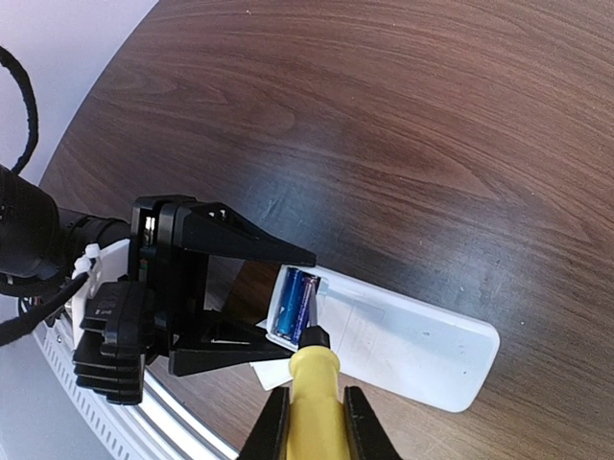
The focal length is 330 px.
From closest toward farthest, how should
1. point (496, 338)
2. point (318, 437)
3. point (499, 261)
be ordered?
point (318, 437), point (496, 338), point (499, 261)

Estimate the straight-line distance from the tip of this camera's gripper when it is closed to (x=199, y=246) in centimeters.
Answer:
9.9

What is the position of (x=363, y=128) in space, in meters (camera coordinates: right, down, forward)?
(0.042, -0.082, 0.258)

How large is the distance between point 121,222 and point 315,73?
0.22m

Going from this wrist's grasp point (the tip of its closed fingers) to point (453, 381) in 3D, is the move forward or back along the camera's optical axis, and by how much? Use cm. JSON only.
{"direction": "forward", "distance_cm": 5.6}

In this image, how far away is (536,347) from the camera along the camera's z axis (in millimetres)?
175

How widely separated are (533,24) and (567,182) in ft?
0.59

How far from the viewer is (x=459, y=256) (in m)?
0.21

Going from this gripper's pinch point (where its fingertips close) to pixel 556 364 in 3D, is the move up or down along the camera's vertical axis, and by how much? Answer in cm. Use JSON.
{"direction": "down", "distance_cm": 4.0}

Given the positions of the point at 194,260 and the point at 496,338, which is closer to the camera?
the point at 496,338

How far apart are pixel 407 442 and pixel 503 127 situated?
24.7 cm

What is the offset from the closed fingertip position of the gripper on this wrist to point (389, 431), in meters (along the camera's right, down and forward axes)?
(0.052, 0.087, 0.099)

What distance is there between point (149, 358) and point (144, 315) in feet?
0.28

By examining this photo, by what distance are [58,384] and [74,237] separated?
11.58 inches

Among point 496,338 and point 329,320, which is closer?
point 496,338

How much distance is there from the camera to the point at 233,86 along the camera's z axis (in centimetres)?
32.0

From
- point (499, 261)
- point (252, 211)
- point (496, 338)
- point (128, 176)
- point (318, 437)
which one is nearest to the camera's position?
point (318, 437)

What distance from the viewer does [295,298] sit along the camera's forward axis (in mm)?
187

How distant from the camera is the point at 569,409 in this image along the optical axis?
0.15 meters

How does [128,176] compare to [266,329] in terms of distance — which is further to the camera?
[128,176]

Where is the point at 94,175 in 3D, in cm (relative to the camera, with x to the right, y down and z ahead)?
(-29.1, -7.0, 36.6)

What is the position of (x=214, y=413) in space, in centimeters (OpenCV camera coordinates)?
(-8.1, 15.4, 23.2)

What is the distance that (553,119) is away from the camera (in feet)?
0.68

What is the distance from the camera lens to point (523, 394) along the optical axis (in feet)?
0.55

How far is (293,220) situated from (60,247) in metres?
0.17

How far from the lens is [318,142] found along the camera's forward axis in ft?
0.88

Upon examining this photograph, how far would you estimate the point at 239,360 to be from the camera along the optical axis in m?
0.18
